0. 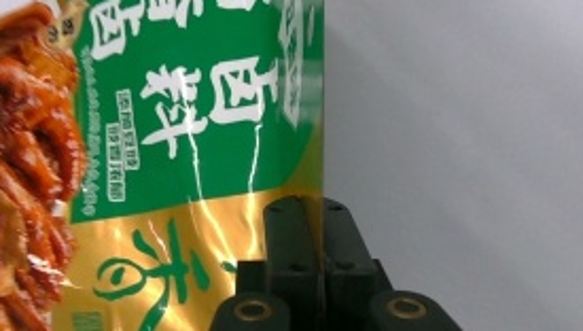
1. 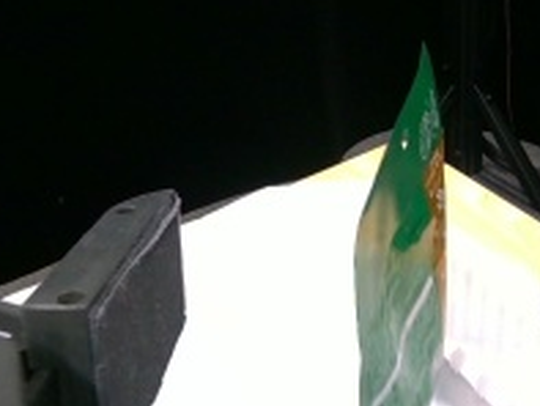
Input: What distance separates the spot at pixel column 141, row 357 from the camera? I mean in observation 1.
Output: 8 cm
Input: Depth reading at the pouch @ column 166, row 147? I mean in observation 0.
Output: 15 cm
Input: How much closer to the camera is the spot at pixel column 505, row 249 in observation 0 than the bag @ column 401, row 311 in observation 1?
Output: 10 cm
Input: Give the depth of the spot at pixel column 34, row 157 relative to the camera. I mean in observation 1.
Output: 135 cm
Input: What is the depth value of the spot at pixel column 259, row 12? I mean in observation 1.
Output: 142 cm
